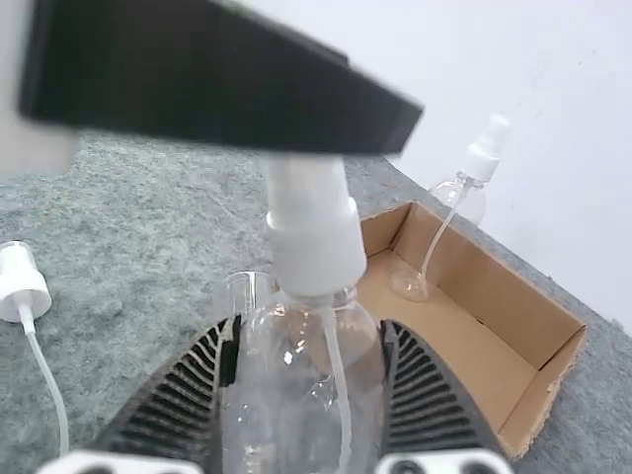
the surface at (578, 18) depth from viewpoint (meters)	0.442
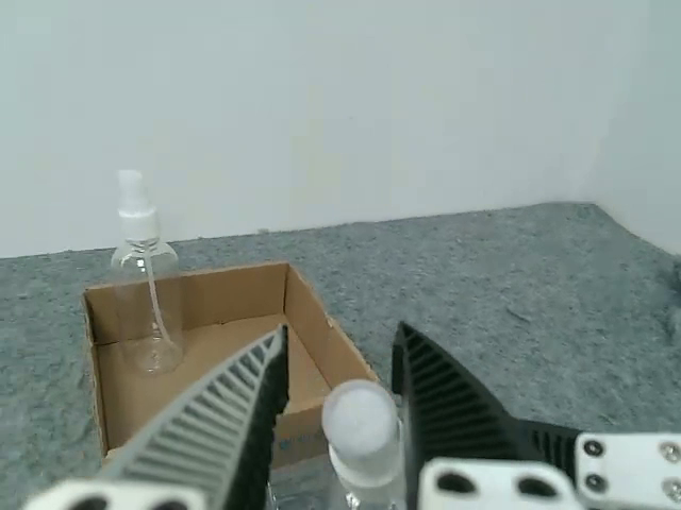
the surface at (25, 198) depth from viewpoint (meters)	0.502
